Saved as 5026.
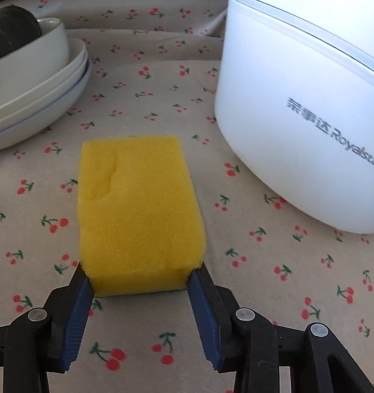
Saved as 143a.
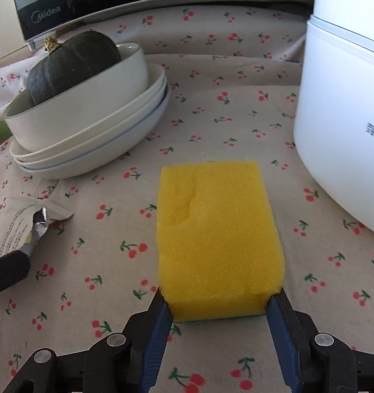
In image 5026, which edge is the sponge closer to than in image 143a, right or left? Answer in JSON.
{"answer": "left"}

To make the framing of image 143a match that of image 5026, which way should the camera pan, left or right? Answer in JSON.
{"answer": "right"}

